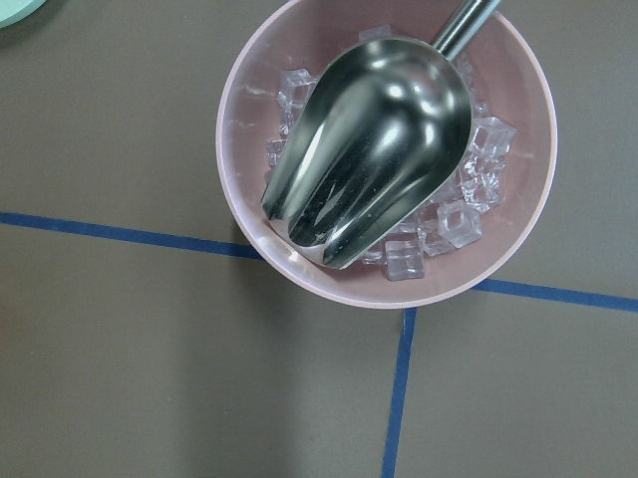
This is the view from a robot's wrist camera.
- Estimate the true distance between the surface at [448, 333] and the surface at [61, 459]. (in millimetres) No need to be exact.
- Around 327 mm
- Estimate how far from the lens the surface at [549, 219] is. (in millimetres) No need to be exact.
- Around 364 mm
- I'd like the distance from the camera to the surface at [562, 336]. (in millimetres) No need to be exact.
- Around 362 mm
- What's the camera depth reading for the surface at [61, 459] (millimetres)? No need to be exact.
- Around 370 mm
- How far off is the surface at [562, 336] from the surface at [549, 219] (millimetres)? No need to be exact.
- Around 92 mm
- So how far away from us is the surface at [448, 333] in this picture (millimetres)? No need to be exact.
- Around 365 mm
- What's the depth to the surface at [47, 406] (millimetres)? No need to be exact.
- Around 371 mm
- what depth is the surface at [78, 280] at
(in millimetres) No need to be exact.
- Around 372 mm
